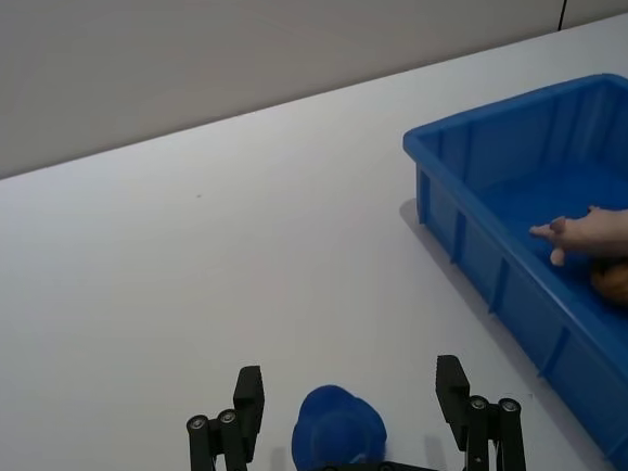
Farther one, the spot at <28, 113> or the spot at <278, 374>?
Looks like the spot at <28, 113>.

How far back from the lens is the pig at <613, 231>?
It's roughly 22.7 cm from the lens.

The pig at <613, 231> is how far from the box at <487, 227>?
Approximately 7.5 cm.

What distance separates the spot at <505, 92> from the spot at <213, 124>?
Roughly 31.2 cm.

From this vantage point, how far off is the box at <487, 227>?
The depth is 21.9 cm.

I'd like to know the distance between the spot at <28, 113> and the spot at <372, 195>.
That's roughly 33.5 cm.

